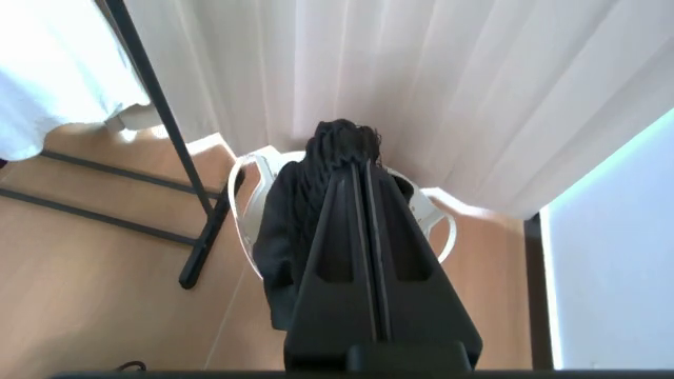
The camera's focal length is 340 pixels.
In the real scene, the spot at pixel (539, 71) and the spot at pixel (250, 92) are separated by 708 millimeters, point to point.
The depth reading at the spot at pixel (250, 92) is 965 millimeters.
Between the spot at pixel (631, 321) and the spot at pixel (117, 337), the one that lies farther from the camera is the spot at pixel (117, 337).
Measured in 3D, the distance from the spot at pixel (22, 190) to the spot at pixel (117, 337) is 592 millimeters.
